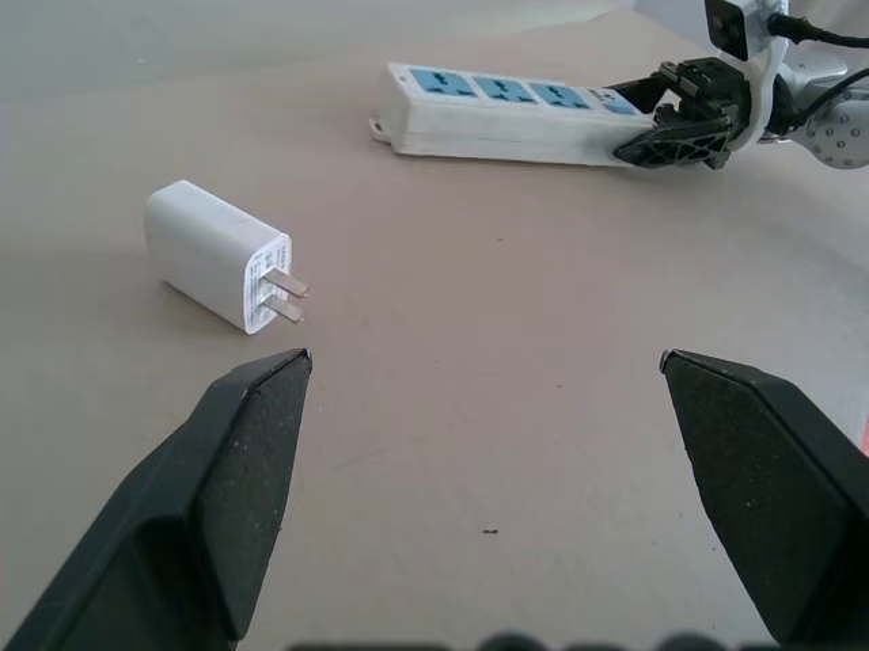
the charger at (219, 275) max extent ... 5.9 centimetres
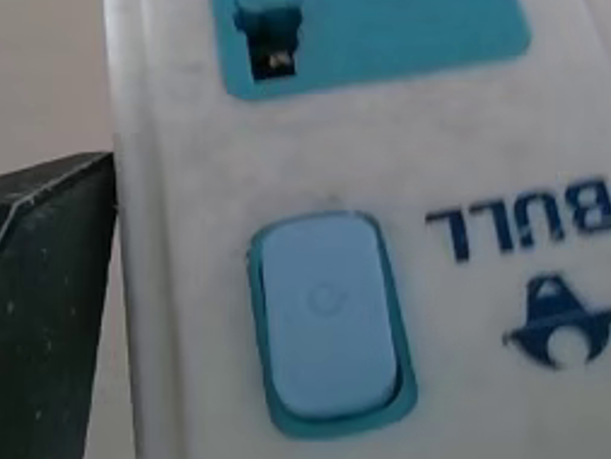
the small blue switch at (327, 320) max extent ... 1.9 centimetres
